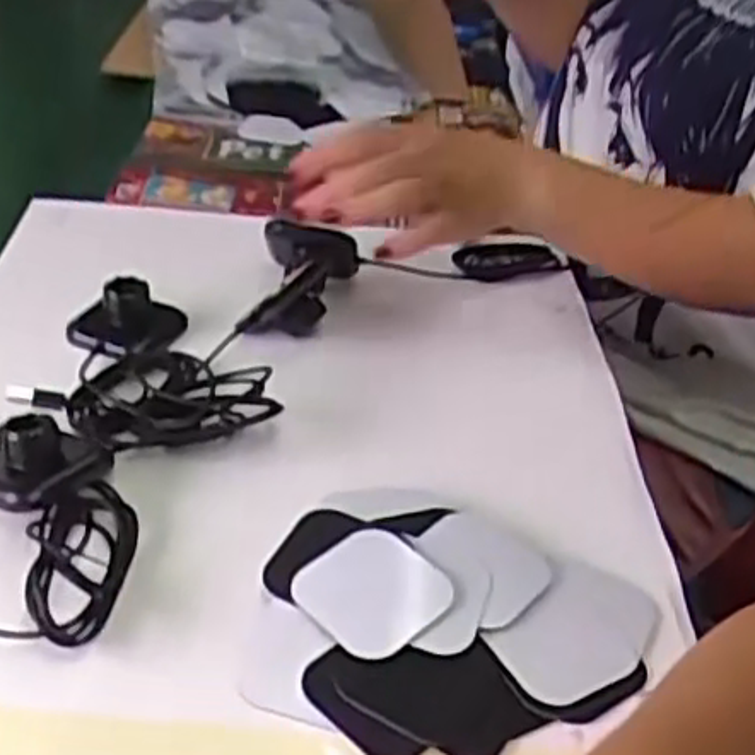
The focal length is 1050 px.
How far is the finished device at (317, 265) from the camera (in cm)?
63.3
